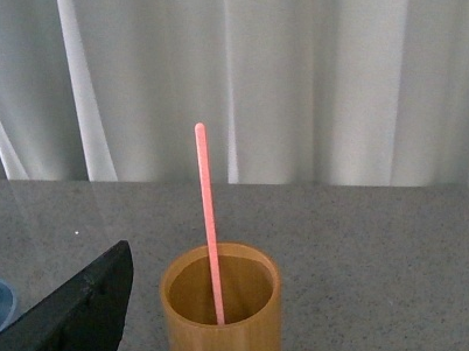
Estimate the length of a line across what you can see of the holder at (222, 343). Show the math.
Real size: about 7.4 cm
Edges: (168, 333), (280, 333)
Apparent size = 280 - 168 = 112 px
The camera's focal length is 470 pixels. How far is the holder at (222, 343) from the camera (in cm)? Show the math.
Distance = focal length * real size / apparent size = 470 * 7.4 / 112 = 31.1 cm
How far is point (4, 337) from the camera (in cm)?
7.0
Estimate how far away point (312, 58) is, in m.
0.583
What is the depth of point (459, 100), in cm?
59.7
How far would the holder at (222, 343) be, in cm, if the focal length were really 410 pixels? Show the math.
Distance = focal length * real size / apparent size = 410 * 7.4 / 112 = 27.1 cm
